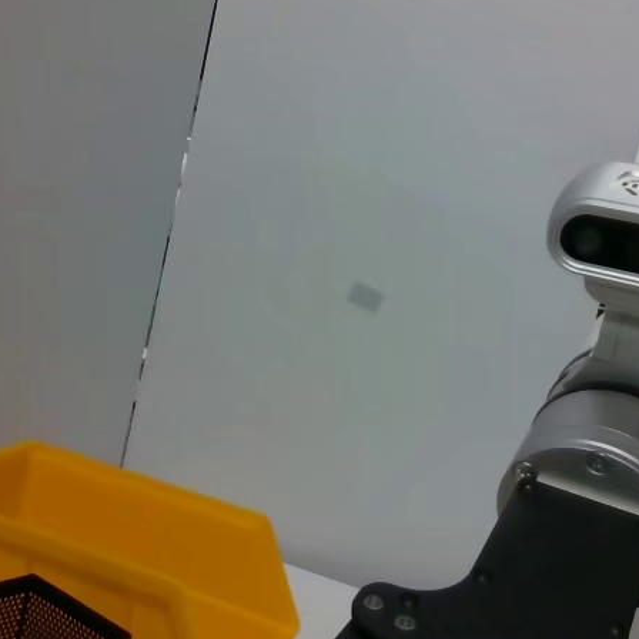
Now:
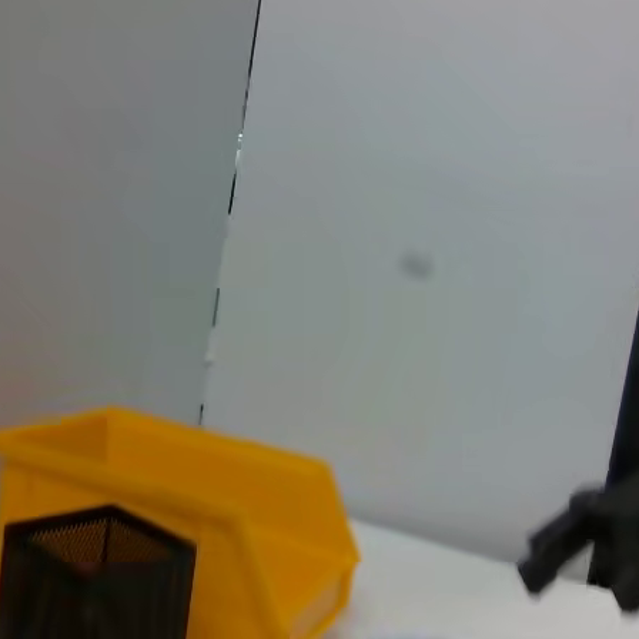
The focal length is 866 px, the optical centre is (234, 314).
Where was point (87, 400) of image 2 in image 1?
[4, 432]
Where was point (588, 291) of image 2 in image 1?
[537, 336]
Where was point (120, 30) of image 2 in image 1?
[64, 27]
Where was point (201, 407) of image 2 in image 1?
[127, 435]
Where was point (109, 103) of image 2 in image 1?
[47, 106]
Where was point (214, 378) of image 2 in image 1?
[143, 405]
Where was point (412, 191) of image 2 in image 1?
[364, 220]
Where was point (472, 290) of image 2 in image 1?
[420, 327]
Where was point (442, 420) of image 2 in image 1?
[381, 461]
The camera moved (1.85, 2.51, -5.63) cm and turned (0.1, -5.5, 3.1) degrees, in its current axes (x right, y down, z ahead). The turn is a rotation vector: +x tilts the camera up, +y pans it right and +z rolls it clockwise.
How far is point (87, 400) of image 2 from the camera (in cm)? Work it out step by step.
Match in image 1: (4, 432)
Lens distortion: small
With the camera's turn undone = (4, 432) rotated by (-0.1, 5.5, -3.1) degrees = (98, 441)
Shift in y = 441 - 400 = 41 px
Pixels from centre = 441 - 314 = 127 px
Depth = (focal length * move down - pixels from centre * move ahead) / shift = (866 * 2.51 - 127 * (-5.63)) / 41 = (2173.66 - (-715.01)) / 41 = 2888.67 / 41 = 70.5 cm
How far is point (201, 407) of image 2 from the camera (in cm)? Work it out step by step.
Match in image 1: (127, 435)
Lens distortion: small
With the camera's turn undone = (127, 435) rotated by (-0.1, 5.5, -3.1) degrees = (217, 439)
Shift in y = 439 - 407 = 32 px
Pixels from centre = 439 - 314 = 125 px
Depth = (focal length * move down - pixels from centre * move ahead) / shift = (866 * 2.51 - 125 * (-5.63)) / 32 = (2173.66 - (-703.75)) / 32 = 2877.41 / 32 = 89.9 cm
